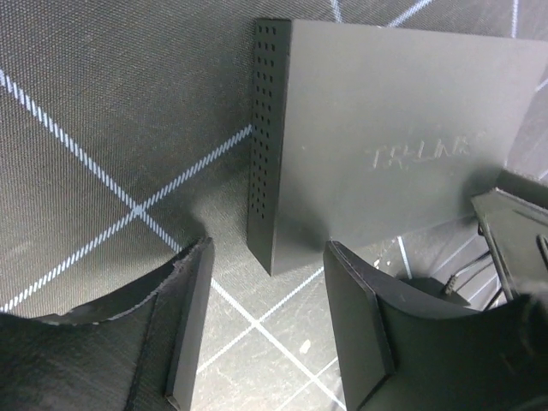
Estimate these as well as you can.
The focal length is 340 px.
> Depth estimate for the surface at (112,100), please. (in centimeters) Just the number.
10.8
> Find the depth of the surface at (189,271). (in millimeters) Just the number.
115
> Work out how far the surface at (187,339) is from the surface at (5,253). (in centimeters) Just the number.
6.9
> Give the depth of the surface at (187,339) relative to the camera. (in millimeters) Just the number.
108
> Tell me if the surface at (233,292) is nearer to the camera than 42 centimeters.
yep
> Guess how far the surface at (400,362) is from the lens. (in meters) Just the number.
0.067
